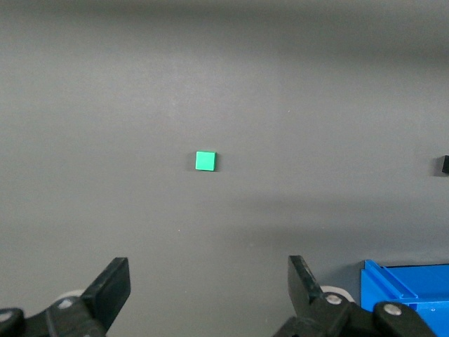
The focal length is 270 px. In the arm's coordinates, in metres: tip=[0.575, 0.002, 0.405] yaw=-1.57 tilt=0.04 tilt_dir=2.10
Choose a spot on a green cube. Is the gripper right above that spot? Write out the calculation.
Green cube: at (205, 163)
Going straight down, the gripper lands at: (228, 179)
Error right in the picture ≈ -0.045 m
Error up in the picture ≈ 0.039 m
Picture right, in the arm's axes = (cos(yaw), sin(yaw)) = (cos(-1.57), sin(-1.57)) = (0.001, -1.000)
Picture up, in the arm's axes = (-sin(yaw), cos(yaw)) = (1.000, 0.001)
Move = error right · picture right + error up · picture up = -0.045 · (0.001, -1.000) + 0.039 · (1.000, 0.001) = (0.039, 0.045) m
Goal = tip + move = (0.575, 0.002) + (0.039, 0.045) = (0.614, 0.047) m
Distance to move = √(0.039² + 0.045²) = 0.060 m
Lined up (within 0.02 m)? 0.060 ≥ 0.02, so no
